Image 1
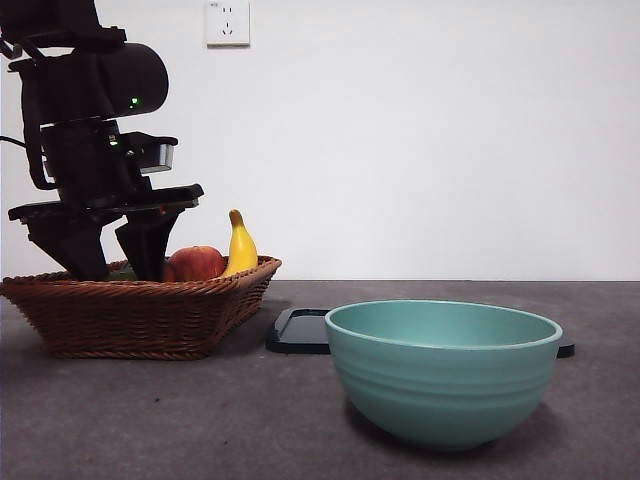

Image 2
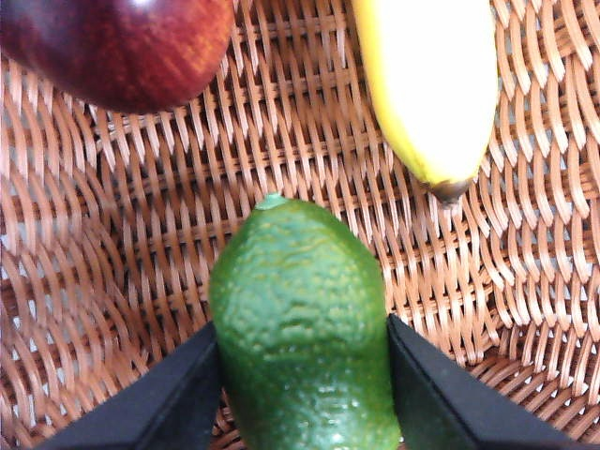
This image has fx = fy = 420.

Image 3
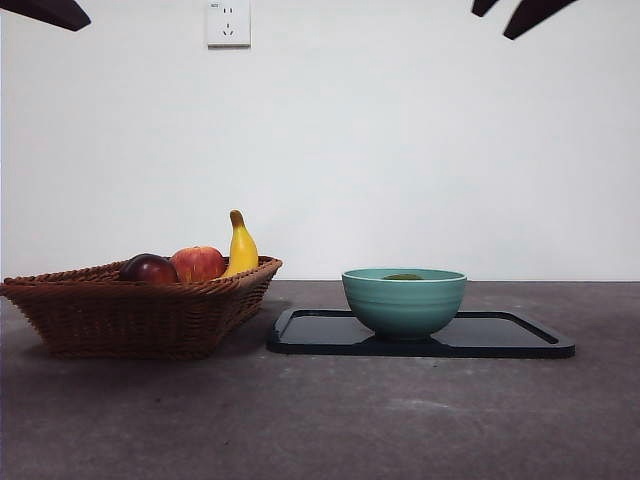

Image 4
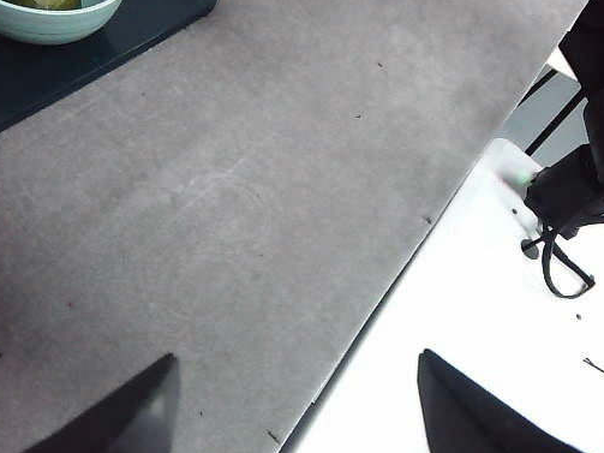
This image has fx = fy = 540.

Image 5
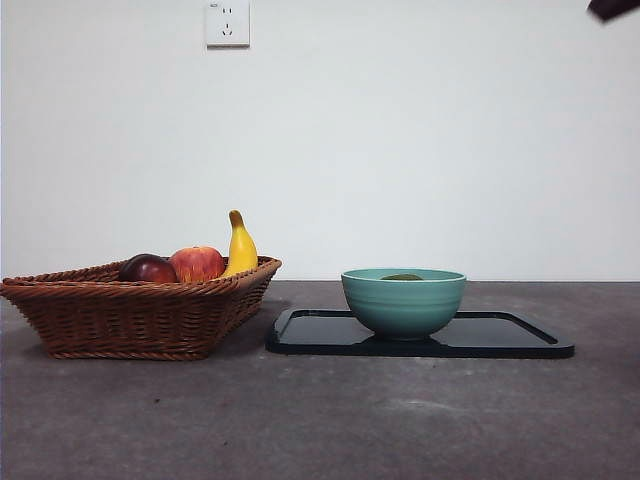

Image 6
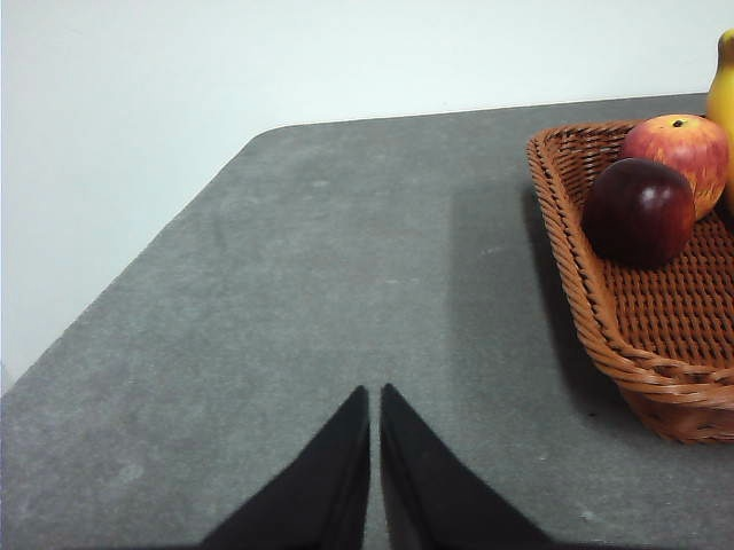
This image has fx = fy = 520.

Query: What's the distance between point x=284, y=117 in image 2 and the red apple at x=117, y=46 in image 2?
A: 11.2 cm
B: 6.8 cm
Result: B: 6.8 cm
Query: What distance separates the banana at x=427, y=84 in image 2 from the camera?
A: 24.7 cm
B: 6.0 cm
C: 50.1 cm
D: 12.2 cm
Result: D: 12.2 cm
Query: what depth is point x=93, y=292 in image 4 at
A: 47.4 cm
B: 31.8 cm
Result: B: 31.8 cm
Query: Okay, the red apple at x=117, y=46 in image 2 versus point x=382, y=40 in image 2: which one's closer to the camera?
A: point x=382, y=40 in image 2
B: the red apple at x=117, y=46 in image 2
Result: B: the red apple at x=117, y=46 in image 2
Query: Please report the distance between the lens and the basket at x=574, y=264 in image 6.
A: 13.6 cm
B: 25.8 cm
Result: B: 25.8 cm
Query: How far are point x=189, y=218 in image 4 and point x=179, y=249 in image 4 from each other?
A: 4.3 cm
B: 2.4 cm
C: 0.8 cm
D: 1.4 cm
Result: B: 2.4 cm
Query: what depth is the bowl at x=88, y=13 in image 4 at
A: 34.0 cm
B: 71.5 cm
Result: A: 34.0 cm
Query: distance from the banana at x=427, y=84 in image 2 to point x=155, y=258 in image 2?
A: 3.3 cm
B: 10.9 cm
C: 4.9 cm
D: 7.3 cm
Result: B: 10.9 cm
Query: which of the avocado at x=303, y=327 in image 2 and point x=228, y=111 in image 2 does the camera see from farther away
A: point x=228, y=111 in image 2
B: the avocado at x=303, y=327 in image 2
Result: A: point x=228, y=111 in image 2
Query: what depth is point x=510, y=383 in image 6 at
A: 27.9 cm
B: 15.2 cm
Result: A: 27.9 cm
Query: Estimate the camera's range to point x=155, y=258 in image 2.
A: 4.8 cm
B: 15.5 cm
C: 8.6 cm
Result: B: 15.5 cm
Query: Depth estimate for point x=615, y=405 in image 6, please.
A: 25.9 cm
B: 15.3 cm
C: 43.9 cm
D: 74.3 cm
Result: A: 25.9 cm
